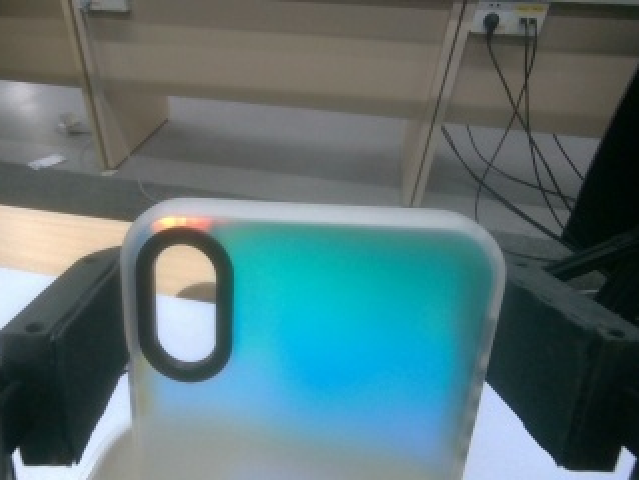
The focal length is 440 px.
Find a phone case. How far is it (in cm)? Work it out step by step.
Position in the image: (332, 391)
Opposite edges: (128, 340), (490, 340)
Size in the image = 490 - 128 = 362 px
True size: about 6.6 cm
Distance = focal length * true size / size in the image = 440 * 6.6 / 362 = 8.0 cm
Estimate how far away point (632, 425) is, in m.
0.069
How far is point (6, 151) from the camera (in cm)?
187.1
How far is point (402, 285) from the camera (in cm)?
7.5
